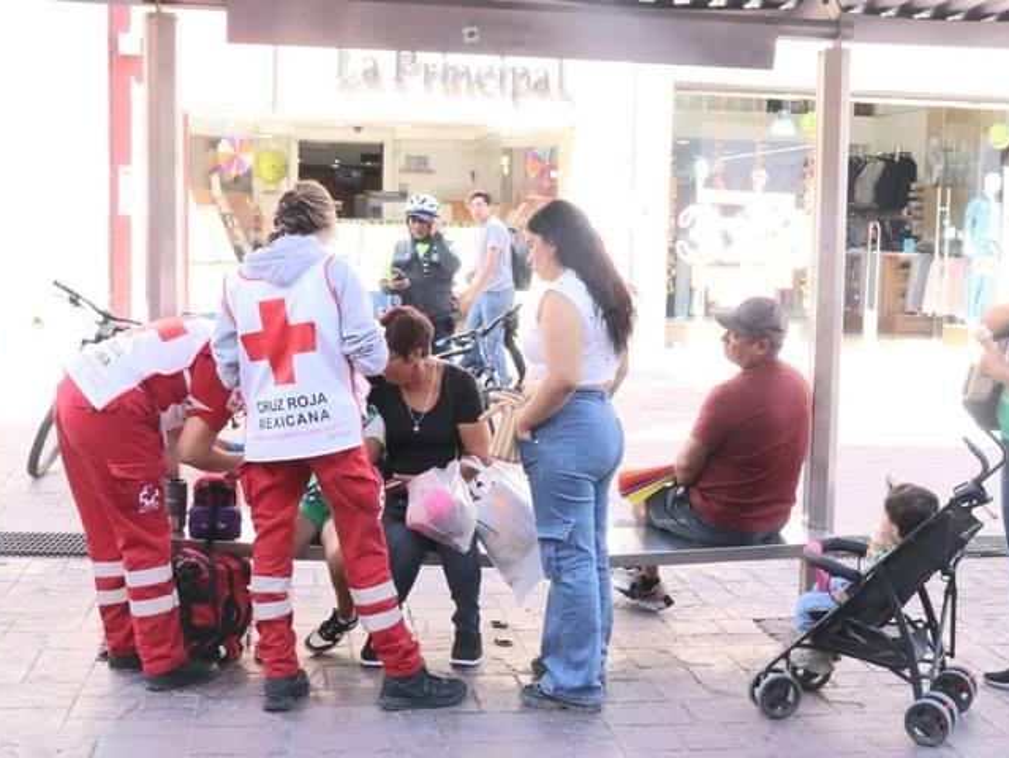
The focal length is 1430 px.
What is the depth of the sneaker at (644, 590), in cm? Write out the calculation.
Opposite edges: (631, 573), (666, 609)
Physical size across the view ≈ 22.7 cm
Apparent size = sqrt((666 - 631)^2 + (609 - 573)^2) = 50 px
Depth = focal length * physical size / apparent size = 1430 * 22.7 / 50 = 649.2 cm
